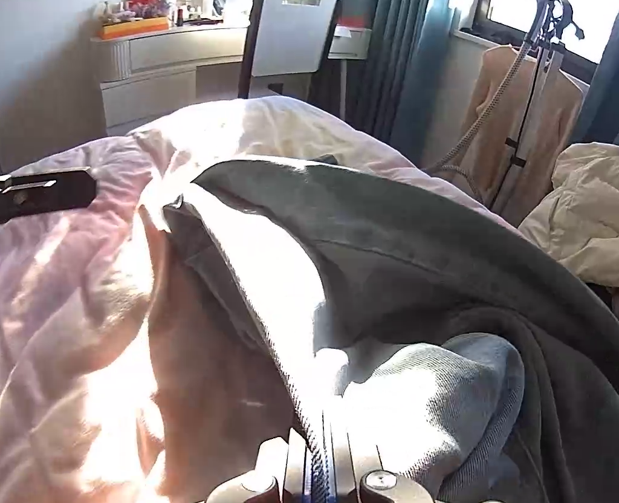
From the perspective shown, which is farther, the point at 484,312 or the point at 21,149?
the point at 21,149

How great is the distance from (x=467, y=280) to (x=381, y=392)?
127mm

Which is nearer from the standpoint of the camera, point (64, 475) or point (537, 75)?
point (64, 475)

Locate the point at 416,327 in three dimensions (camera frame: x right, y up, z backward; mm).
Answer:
(75, -52, -247)

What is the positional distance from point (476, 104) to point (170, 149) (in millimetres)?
1187

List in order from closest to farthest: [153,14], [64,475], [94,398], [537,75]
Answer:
[64,475], [94,398], [537,75], [153,14]

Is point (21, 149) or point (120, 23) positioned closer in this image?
point (120, 23)

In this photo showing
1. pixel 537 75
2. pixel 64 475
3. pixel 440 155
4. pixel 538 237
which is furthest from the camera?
pixel 440 155

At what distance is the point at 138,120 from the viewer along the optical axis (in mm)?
1118

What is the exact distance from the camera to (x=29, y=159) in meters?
1.198

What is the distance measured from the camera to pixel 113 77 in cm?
99.6

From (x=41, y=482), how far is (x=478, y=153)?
1470 mm

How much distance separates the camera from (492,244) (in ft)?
0.767

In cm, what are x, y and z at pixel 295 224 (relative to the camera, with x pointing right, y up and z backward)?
(-1.0, 1.9, -26.4)

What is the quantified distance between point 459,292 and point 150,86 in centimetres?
120.2

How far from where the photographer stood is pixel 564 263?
2.209 feet

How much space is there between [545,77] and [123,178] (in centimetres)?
111.8

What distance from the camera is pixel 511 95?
3.405ft

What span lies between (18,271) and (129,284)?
0.143 m

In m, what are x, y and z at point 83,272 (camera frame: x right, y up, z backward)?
(-0.217, -0.013, -0.307)

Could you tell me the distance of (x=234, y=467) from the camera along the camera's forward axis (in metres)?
0.198

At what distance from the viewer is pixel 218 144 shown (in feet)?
1.649

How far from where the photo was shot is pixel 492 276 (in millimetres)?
236
